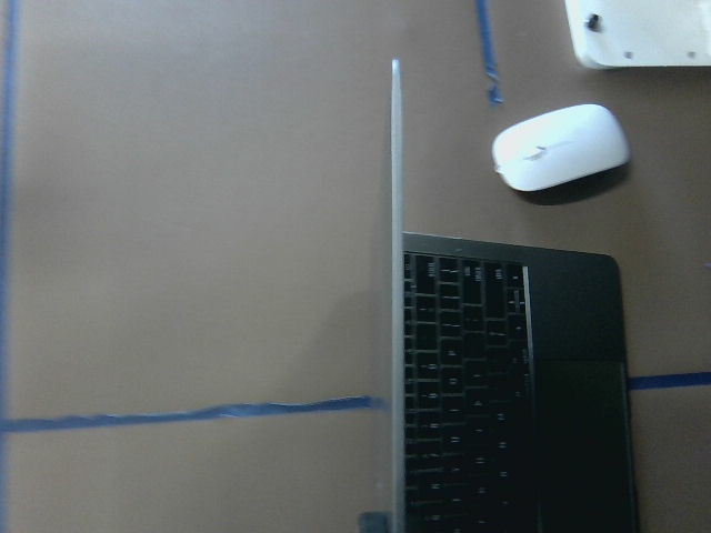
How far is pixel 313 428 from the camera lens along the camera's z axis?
0.38m

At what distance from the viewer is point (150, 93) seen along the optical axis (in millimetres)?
414

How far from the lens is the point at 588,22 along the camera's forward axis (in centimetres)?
44.6

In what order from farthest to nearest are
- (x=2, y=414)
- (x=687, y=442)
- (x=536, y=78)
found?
(x=536, y=78) > (x=687, y=442) > (x=2, y=414)

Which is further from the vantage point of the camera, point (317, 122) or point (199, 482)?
point (317, 122)

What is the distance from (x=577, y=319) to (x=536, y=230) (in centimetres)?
7.7

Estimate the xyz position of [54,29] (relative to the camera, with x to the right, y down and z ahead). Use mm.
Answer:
(-245, -195, 418)

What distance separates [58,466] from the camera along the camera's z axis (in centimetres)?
36.8

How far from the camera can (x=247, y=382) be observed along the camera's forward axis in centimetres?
38.6

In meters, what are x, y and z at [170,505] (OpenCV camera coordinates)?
(-0.133, 0.169, 0.369)

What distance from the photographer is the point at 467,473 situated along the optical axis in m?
0.38

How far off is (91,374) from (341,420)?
18.7cm

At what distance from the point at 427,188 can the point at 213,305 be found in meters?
0.19

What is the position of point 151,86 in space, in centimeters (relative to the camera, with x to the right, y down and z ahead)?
(-16.4, -14.8, 41.6)

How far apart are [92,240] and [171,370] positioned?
0.380 feet

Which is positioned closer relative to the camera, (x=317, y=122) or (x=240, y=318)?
(x=240, y=318)

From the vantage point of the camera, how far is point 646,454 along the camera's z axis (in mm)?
392

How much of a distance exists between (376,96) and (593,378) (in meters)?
0.28

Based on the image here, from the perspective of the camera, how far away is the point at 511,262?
1.342 feet

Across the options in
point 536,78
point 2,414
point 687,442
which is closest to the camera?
point 2,414

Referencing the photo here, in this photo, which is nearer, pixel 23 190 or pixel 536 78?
pixel 23 190

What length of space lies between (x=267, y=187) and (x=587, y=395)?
29.5cm

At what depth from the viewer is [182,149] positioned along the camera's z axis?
41.0cm
